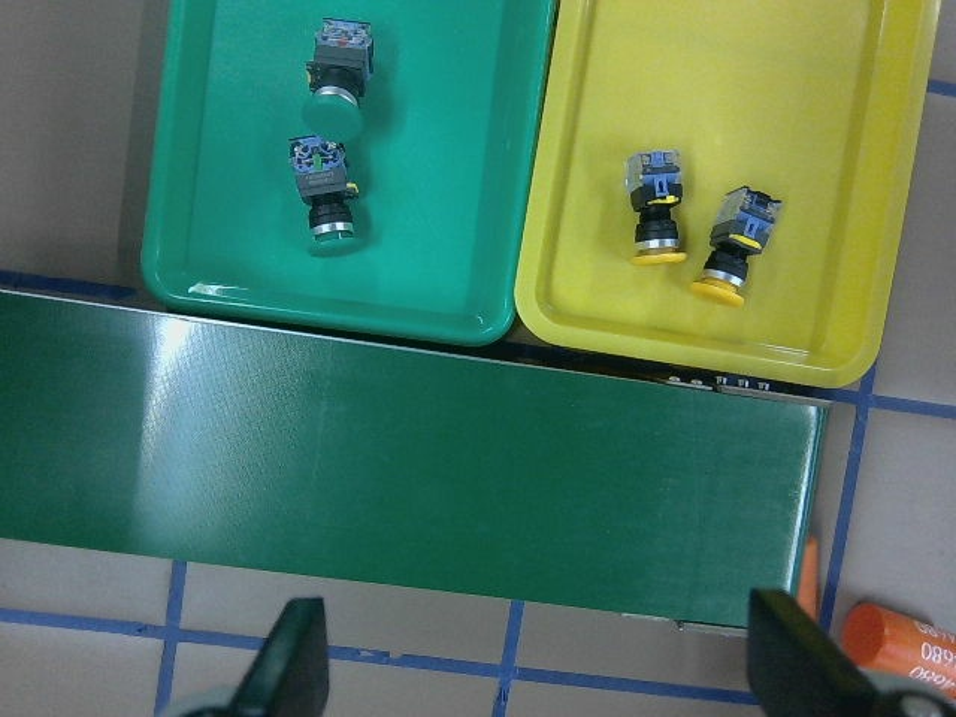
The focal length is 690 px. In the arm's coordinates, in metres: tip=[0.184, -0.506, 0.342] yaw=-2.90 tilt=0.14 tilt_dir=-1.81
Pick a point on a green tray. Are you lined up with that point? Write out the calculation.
Green tray: pixel (439, 157)
Where the gripper would land: (474, 456)
Gap right in the image ~ -0.017 m
Gap up in the image ~ 0.206 m
Image right, in the arm's axes = (cos(yaw), sin(yaw)) = (cos(-2.90), sin(-2.90)) = (-0.971, -0.239)
Image up, in the arm's axes = (-sin(yaw), cos(yaw)) = (0.239, -0.971)
Move = gap right * image right + gap up * image up = -0.017 * (-0.971, -0.239) + 0.206 * (0.239, -0.971) = (0.066, -0.196) m
Target = tip + move = (0.184, -0.506) + (0.066, -0.196) = (0.250, -0.702) m
Length of the move = sqrt(0.066**2 + (-0.196)**2) = 0.207 m
Lined up (within 0.02 m)? 0.207 >= 0.02, so no
